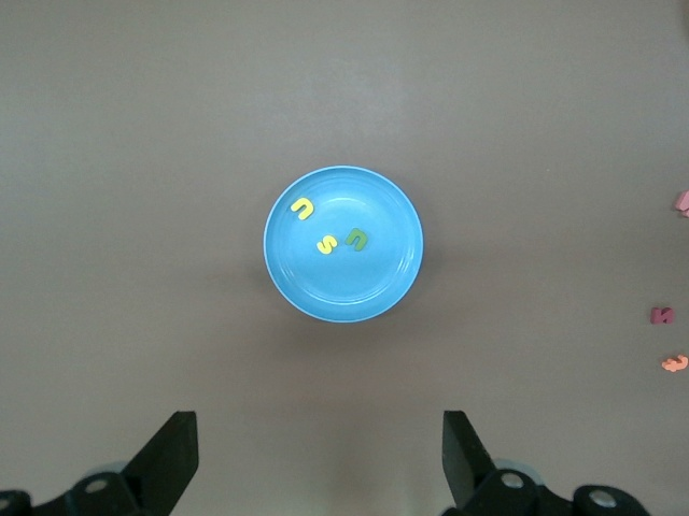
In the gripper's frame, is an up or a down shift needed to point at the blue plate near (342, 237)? Up
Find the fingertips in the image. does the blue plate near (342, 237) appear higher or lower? Higher
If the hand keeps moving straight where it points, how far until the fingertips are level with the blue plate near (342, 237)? Roughly 0.376 meters
